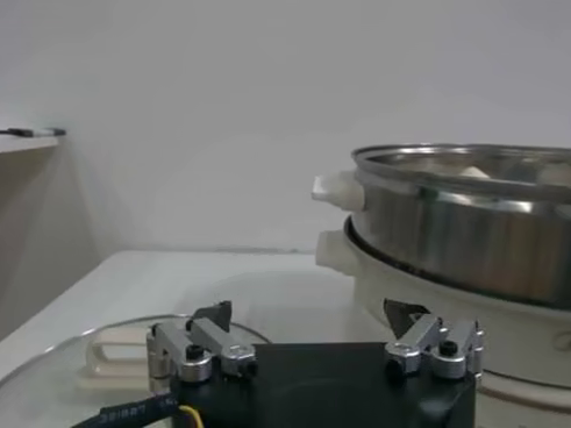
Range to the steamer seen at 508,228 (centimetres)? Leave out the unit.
22.8
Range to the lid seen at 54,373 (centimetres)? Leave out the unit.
39.7
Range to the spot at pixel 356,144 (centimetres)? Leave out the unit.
68.0
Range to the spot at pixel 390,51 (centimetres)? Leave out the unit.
63.8
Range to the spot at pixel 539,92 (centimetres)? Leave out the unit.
64.0
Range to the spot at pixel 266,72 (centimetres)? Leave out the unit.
66.0
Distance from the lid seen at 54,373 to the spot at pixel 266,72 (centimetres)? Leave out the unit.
53.0
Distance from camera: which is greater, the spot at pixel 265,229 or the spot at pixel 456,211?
spot at pixel 265,229
